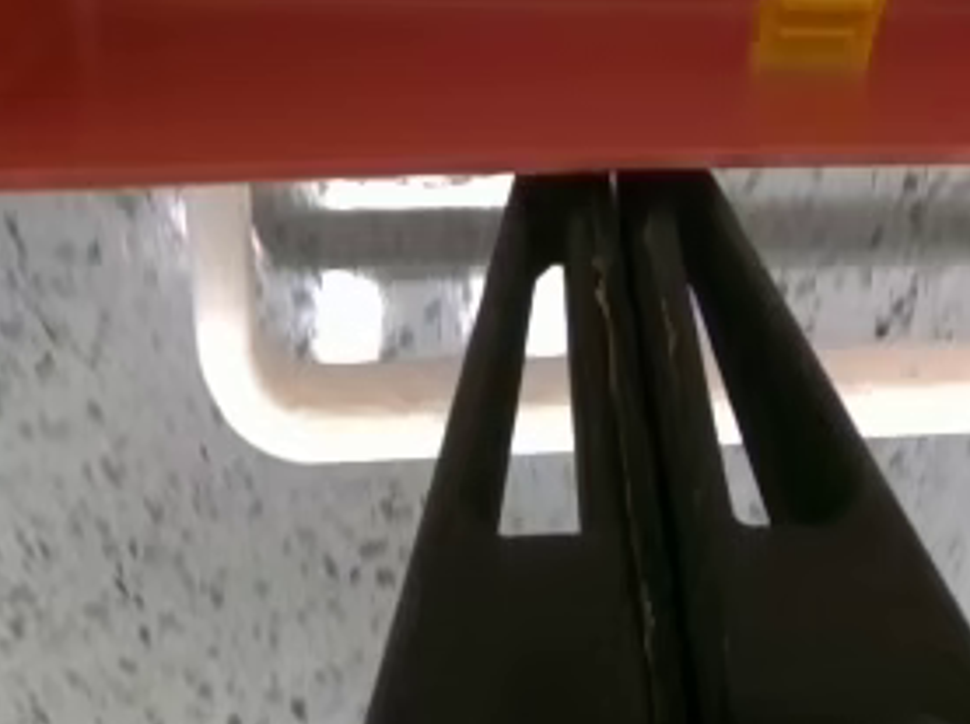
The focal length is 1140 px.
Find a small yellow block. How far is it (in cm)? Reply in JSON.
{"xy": [821, 12], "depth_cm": 14.9}
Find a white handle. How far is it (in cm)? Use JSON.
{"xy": [330, 414], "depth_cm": 18.1}
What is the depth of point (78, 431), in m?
0.185
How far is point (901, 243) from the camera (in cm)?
19.5
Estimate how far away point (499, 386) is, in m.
0.098
